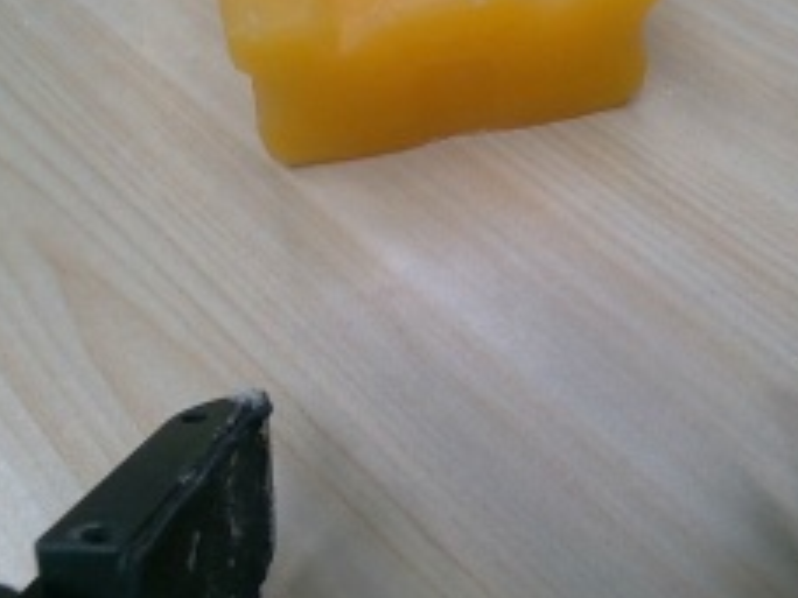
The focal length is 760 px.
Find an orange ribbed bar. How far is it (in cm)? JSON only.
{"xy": [397, 54], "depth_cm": 12.2}
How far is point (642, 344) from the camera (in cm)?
12.6
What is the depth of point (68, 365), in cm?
12.6
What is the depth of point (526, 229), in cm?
13.6
